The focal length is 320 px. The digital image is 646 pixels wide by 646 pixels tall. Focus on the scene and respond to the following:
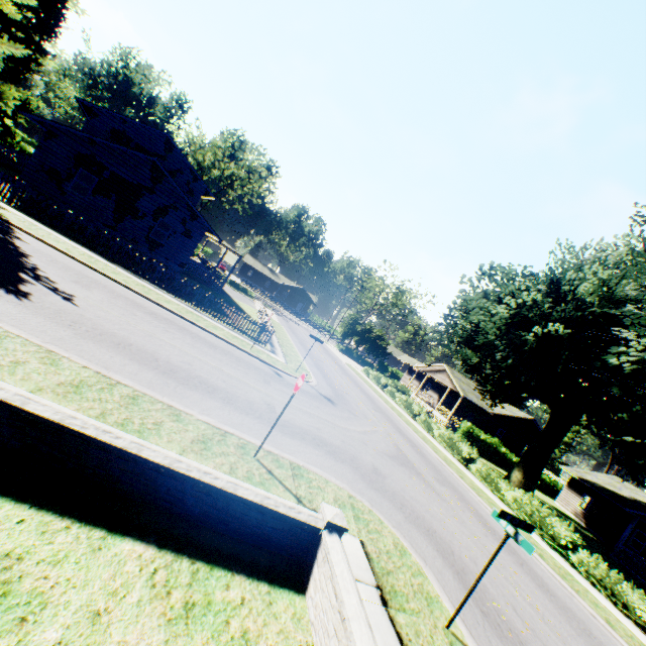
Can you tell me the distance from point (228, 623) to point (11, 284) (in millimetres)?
9970

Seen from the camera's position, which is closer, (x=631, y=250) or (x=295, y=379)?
(x=295, y=379)

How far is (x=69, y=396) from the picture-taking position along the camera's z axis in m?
5.89

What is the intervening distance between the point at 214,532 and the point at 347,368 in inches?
1287

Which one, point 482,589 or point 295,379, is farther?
point 295,379

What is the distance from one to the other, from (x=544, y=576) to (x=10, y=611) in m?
15.7

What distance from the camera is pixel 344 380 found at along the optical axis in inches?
1099

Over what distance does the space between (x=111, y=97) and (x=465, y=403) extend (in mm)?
98903

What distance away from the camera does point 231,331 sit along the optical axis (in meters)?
19.0

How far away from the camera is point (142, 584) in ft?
12.5

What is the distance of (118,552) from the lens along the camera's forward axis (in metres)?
3.99

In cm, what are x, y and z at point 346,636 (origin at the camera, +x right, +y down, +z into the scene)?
(29, 388, 400)

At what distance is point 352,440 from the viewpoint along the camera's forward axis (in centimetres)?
1352

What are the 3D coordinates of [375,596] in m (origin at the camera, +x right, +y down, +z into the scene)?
(0.94, 4.86, 5.75)

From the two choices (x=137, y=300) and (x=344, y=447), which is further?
(x=137, y=300)

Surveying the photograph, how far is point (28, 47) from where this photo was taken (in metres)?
33.1

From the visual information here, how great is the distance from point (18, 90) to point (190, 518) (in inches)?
2126

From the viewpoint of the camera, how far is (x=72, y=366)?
676 centimetres

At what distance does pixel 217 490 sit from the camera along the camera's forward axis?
4.92 metres

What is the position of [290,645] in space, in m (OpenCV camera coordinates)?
(-0.42, 4.16, 4.17)

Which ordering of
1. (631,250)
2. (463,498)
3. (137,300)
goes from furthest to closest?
(631,250) → (463,498) → (137,300)

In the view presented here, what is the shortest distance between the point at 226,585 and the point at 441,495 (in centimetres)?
1191

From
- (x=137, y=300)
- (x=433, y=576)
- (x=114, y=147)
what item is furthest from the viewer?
(x=114, y=147)
